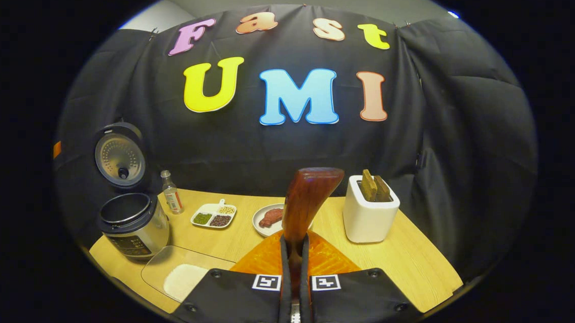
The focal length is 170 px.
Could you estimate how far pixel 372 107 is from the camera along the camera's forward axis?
699 mm

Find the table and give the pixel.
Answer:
[415, 265]

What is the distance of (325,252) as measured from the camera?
0.10 m

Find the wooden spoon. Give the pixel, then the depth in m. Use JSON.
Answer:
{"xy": [306, 199], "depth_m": 0.096}

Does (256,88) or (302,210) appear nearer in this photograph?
(302,210)

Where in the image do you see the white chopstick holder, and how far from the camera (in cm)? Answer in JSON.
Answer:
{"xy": [370, 214], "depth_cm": 33.0}

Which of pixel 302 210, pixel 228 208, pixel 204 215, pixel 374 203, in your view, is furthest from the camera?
pixel 228 208

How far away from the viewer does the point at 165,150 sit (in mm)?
718

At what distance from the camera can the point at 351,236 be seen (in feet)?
1.26

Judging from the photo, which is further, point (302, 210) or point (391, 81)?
point (391, 81)

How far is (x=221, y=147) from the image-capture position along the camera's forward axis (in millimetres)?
737

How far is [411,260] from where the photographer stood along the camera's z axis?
251mm

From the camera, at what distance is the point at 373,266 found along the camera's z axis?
280mm

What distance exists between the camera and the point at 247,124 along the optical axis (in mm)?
718

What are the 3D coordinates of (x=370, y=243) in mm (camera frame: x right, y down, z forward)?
(233, 267, 368)

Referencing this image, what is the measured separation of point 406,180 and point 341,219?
21.71 inches

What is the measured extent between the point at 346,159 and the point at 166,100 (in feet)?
3.40

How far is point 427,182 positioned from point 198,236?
40.73 inches

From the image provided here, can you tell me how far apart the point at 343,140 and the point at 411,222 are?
514mm

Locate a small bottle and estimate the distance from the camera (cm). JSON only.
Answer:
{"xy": [172, 193], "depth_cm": 50.6}

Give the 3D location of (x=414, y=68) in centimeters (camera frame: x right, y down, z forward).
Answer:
(74.6, -63.7, 57.5)

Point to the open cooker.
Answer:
(132, 224)
